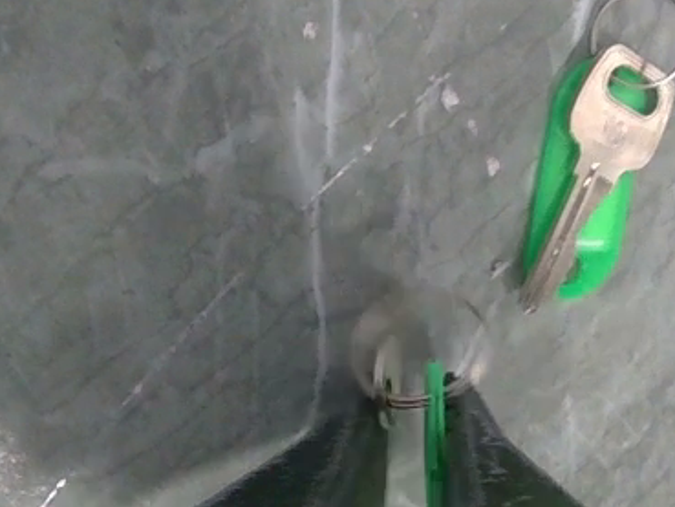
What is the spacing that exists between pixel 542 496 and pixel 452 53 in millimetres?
80

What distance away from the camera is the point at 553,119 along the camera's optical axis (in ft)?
0.475

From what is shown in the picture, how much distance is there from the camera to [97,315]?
0.129 meters

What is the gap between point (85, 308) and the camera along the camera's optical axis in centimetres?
12.8

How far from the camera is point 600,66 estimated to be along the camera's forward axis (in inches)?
5.59

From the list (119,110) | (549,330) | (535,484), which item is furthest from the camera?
(549,330)

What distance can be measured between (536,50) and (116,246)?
0.260 feet

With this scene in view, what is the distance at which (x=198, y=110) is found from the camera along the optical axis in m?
0.124

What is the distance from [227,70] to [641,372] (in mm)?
117

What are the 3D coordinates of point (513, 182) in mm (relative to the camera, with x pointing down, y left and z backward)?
(-14, -34, -148)

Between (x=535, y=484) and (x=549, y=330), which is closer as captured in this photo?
(x=535, y=484)

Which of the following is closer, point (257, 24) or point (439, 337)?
point (257, 24)

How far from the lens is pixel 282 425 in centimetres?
14.8

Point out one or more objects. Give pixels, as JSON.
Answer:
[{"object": "green-headed key", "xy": [434, 474]}]

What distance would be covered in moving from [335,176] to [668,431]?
0.376ft

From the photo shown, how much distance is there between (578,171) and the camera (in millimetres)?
146

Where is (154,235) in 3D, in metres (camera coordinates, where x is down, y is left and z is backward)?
(-0.003, 0.028, -0.128)

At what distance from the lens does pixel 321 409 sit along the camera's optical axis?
0.491 ft
